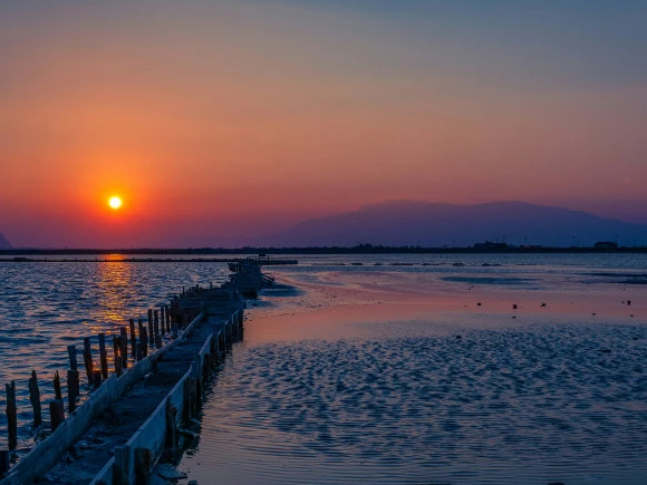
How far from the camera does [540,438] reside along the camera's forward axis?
13.7 m

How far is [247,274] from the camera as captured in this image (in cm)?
6413

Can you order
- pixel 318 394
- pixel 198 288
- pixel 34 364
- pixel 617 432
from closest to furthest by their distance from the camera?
pixel 617 432 < pixel 318 394 < pixel 34 364 < pixel 198 288

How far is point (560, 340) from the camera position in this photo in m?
27.5

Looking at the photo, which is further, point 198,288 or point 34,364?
point 198,288

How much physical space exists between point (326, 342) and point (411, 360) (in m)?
5.14

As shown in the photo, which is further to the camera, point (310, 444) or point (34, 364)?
point (34, 364)

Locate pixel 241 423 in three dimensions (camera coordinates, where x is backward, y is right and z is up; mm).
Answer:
(-15297, -1710, -3773)

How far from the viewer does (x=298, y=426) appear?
1462 centimetres

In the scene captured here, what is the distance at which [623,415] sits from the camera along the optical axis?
610 inches

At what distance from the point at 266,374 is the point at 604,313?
77.8 ft

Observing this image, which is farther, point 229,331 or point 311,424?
point 229,331

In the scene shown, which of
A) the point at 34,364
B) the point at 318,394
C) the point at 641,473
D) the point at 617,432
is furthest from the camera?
the point at 34,364

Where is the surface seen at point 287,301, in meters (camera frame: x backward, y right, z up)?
(-48.90, -2.41, -3.95)

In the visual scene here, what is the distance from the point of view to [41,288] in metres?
73.3

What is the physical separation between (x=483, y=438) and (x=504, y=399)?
11.7ft

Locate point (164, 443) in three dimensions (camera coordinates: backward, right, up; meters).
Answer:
(-13.53, -2.93, -3.71)

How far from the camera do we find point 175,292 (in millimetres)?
62057

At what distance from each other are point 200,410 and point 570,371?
1061 cm

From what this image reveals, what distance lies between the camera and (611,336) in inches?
1135

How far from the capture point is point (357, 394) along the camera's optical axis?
700 inches

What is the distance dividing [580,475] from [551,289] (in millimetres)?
50879

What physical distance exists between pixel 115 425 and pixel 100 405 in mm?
733
